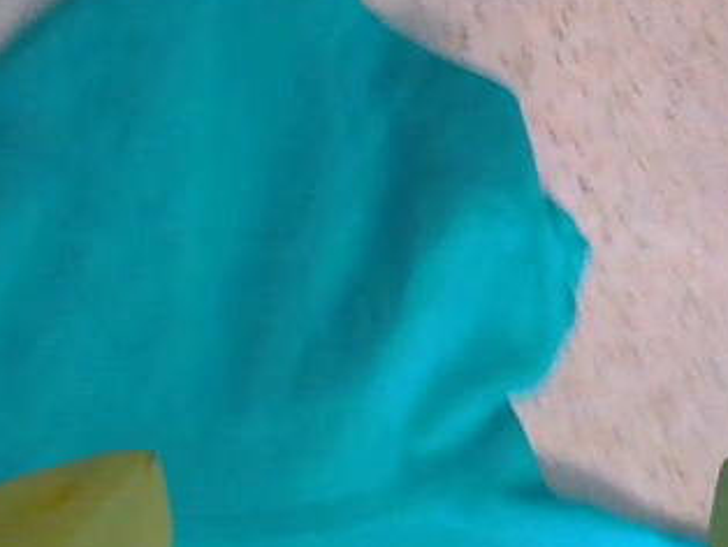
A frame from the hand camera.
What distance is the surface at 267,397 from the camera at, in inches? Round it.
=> 8in
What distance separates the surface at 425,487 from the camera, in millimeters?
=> 221mm
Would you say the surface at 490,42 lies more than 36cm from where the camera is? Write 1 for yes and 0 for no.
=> 0
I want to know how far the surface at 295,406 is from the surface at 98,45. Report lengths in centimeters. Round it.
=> 9cm
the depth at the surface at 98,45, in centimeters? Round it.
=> 18cm
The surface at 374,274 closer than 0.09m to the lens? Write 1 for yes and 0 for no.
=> 0
